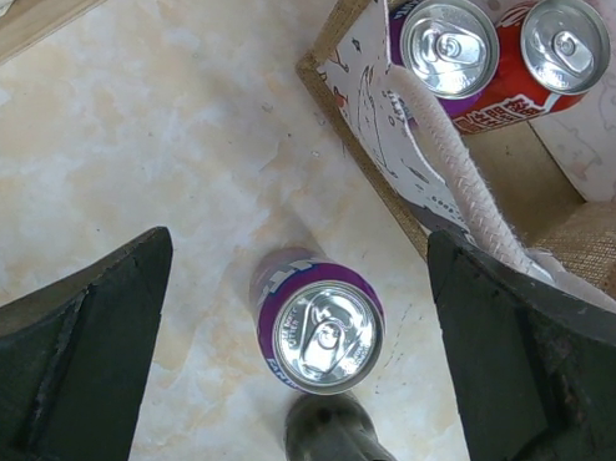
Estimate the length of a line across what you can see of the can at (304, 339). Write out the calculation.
Physical size ≈ 6.1 cm
Edges: (284, 382), (340, 265)
Size in the image = √((340 - 284)² + (382 - 265)²) = 130 px
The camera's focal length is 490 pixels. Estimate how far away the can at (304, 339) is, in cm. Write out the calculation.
Distance from the camera = focal length · physical size / size in the image = 490 · 6.1 / 130 = 23.0 cm
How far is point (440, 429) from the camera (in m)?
0.353
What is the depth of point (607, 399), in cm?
6.2
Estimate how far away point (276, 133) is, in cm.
34.7
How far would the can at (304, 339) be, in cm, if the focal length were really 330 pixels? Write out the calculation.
Distance from the camera = focal length · physical size / size in the image = 330 · 6.1 / 130 = 15.5 cm
